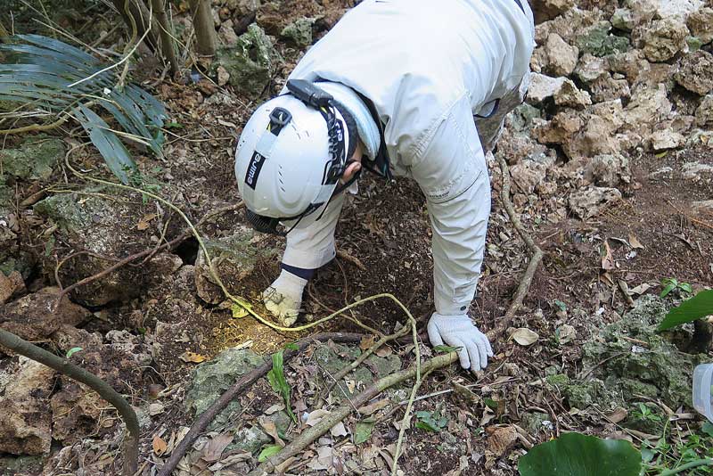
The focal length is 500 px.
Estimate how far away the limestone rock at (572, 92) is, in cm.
338.1
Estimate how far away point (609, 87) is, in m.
3.525
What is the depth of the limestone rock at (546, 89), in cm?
344.7
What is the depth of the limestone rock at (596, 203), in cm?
292.8
